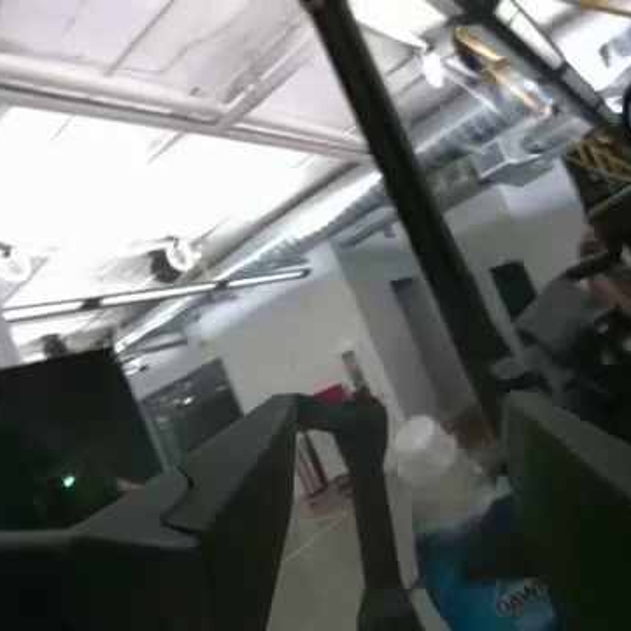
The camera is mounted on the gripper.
The remaining forward travel before the fingers are even with the bottle at 463,502 is 10.7 cm.
To face the bottle at 463,502 head-on, the arm should shift in its camera frame down.
The left-right offset of the bottle at 463,502 with respect to the end effector is 3.8 cm to the right.
